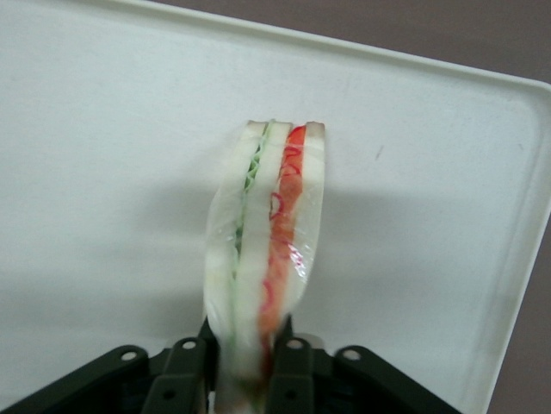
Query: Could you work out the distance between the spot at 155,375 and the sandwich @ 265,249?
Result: ~5.8cm
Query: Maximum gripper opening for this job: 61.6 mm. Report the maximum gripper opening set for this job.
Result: The maximum gripper opening is set to 61.6 mm.
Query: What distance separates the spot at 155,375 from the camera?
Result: ~10.7cm
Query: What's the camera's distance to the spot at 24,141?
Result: ~18.5cm
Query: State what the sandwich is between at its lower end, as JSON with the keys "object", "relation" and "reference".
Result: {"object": "sandwich", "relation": "between", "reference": "gripper fingers"}
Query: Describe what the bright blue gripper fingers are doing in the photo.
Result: The gripper fingers are black, not bright blue, and they are at the lower end of the wrapped sandwich.
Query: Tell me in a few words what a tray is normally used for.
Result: Holding or carrying items
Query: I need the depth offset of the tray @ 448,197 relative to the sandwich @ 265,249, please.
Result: ~8.0cm
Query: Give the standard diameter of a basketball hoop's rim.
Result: A standard basketball rim is 18 inches, or about 46 cm, in diameter.
